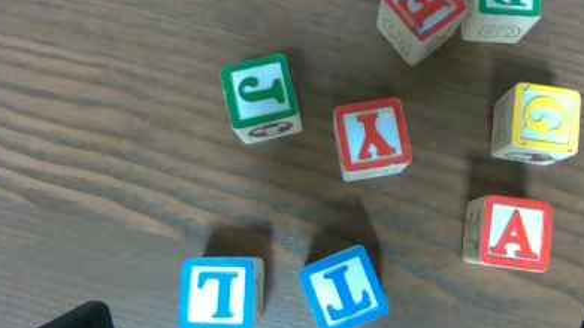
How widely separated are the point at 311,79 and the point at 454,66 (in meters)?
0.07

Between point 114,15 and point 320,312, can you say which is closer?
point 320,312

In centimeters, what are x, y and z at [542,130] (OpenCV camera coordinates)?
(11.2, -1.5, 20.5)

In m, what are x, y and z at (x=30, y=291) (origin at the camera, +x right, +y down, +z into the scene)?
(-0.122, 0.060, 0.242)

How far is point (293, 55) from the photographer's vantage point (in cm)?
25.2

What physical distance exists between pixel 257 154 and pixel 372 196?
2.38 inches

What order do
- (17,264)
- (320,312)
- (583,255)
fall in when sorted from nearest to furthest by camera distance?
(320,312)
(583,255)
(17,264)

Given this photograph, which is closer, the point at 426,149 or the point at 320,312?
the point at 320,312

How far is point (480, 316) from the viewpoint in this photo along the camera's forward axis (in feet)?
0.73

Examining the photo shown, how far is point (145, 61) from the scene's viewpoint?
25.7 centimetres

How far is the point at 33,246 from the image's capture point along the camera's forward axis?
0.25 m

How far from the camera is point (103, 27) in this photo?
263 millimetres

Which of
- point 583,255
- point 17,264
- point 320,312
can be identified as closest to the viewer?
point 320,312

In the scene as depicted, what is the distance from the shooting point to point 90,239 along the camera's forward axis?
9.61 inches

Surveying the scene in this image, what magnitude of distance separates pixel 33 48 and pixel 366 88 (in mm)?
173

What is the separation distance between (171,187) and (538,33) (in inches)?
8.07

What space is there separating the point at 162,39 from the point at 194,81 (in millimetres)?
29

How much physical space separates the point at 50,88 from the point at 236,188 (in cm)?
10.9

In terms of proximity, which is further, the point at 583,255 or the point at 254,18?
the point at 254,18

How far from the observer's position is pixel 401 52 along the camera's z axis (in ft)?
0.80

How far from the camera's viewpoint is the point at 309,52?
251 mm

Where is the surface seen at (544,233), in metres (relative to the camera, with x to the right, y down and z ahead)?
(0.108, 0.030, 0.197)

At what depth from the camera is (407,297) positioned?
22.7cm
